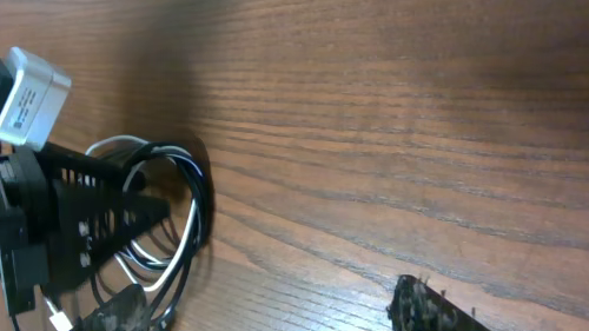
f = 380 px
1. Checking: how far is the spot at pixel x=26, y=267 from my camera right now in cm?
17.9
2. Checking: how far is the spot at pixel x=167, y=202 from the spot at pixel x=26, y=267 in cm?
9.6
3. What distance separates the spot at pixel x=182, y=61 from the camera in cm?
28.1
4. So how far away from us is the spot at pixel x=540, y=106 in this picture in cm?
17.7
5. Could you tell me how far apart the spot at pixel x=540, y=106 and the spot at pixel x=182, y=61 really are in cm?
22.3
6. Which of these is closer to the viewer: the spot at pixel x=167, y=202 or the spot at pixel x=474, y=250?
spot at pixel x=474, y=250
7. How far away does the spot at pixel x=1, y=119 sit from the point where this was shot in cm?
16.7
